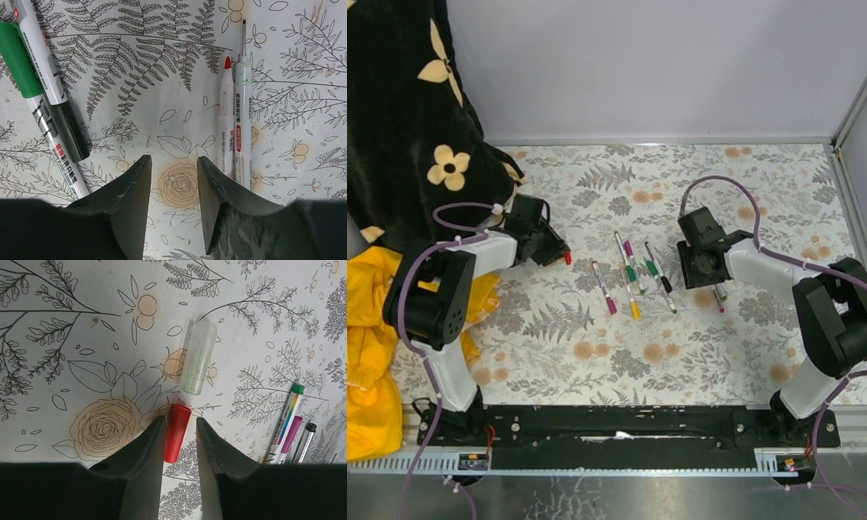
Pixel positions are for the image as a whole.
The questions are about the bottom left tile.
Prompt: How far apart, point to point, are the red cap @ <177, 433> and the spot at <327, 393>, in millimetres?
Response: About 207 millimetres.

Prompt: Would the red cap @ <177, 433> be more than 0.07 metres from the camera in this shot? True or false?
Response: True.

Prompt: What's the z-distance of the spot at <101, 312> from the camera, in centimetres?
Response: About 11.0 centimetres.

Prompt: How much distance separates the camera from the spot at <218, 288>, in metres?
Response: About 0.135 metres.

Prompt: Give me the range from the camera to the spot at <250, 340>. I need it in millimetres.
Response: About 164 millimetres.

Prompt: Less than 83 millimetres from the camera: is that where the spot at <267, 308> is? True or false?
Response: False.

